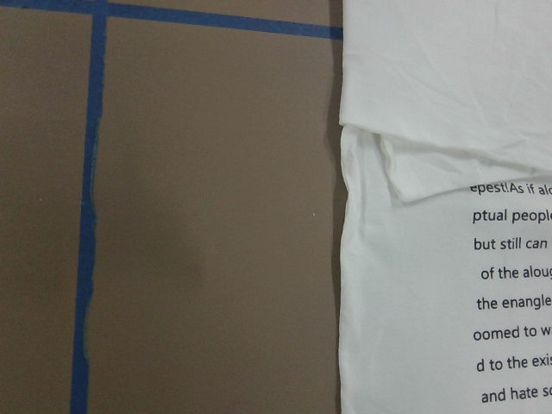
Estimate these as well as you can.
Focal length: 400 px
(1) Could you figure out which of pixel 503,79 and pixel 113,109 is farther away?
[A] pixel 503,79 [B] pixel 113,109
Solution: [A] pixel 503,79
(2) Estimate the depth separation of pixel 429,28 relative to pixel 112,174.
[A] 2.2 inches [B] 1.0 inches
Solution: [A] 2.2 inches
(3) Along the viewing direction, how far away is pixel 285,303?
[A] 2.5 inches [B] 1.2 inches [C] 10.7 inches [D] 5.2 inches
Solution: [C] 10.7 inches
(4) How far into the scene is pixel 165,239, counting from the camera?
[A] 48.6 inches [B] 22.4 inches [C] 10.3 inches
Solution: [C] 10.3 inches
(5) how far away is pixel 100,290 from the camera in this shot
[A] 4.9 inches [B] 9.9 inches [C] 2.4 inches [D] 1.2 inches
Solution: [B] 9.9 inches
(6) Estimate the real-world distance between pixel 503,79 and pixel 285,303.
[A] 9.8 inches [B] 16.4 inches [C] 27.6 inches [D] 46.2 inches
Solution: [A] 9.8 inches
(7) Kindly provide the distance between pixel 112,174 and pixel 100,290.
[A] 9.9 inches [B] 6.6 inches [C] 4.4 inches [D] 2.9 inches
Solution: [D] 2.9 inches
